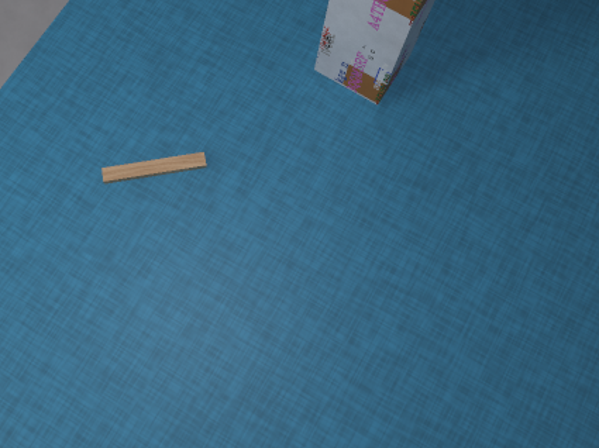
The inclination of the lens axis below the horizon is 71 deg.
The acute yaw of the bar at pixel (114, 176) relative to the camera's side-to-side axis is 11 deg.
